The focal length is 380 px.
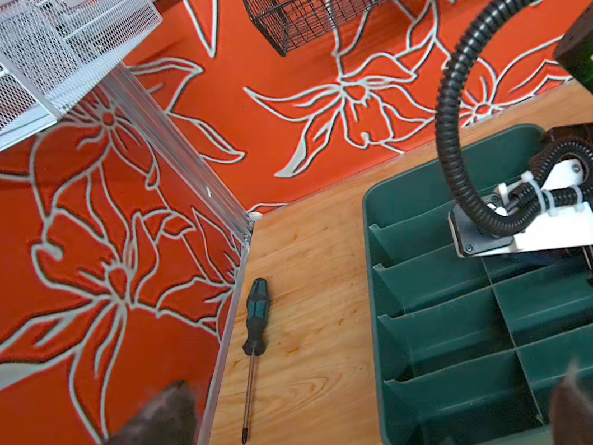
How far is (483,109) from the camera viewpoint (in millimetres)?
598

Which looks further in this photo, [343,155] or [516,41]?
[343,155]

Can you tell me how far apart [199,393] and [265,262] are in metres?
0.198

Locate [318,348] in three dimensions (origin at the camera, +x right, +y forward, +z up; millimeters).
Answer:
(34, 493, -146)

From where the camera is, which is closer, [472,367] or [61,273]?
[472,367]

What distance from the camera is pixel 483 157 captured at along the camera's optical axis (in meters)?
0.441

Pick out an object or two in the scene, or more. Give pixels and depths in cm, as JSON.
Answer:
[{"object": "screwdriver", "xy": [255, 314], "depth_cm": 55.5}]

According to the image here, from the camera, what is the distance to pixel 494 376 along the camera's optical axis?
31.6 centimetres

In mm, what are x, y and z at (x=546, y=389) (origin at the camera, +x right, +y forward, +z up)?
(221, 312, -139)

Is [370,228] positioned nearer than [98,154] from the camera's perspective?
Yes

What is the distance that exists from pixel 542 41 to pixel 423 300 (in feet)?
1.426

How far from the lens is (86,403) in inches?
18.18

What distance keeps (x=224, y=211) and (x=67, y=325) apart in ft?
1.103

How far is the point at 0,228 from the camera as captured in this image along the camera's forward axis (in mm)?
438

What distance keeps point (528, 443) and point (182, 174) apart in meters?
0.621

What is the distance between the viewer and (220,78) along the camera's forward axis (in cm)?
61.8

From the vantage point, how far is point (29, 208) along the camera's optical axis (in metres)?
0.469

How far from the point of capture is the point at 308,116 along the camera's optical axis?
25.43 inches
